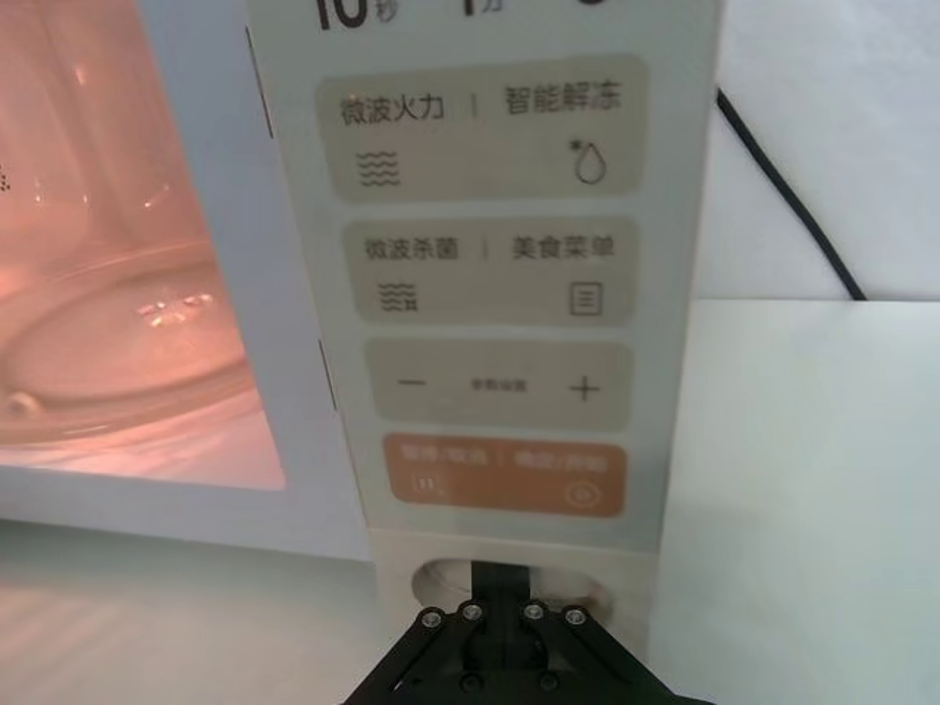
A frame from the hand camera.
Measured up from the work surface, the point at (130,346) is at 0.05 metres.
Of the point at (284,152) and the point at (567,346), the point at (567,346) is lower.
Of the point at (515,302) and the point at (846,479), the point at (846,479) is lower.
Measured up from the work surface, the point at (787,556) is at 0.00 metres.
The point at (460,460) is 0.10 metres above the work surface.
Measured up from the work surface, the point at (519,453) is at 0.10 metres.
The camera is 0.19 metres above the work surface.
